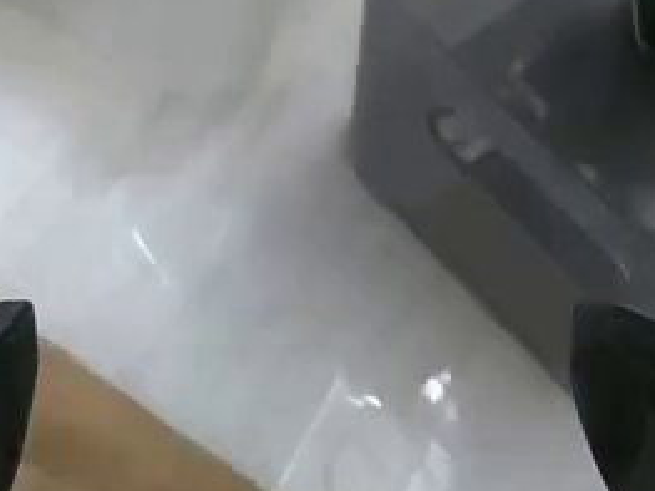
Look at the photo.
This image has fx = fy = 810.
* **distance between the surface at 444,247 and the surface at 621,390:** 5.6in
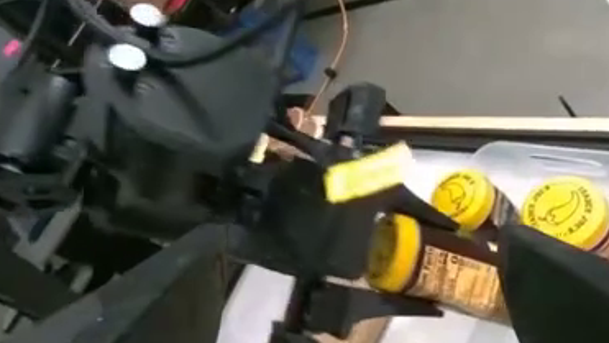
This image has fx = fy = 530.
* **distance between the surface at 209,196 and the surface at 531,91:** 65.7in
